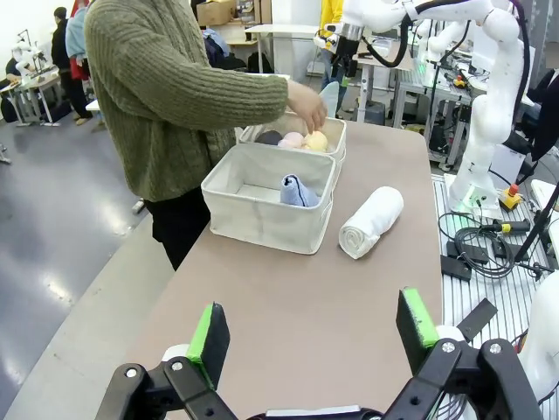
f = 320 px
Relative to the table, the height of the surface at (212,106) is 32.9cm.
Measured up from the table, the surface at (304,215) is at 12.1cm.
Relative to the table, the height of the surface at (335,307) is 0.0cm.
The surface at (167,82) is 38.7cm above the table.
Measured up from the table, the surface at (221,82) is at 36.9cm.
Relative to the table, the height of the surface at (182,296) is 0.0cm.
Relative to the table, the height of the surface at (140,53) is 44.6cm.
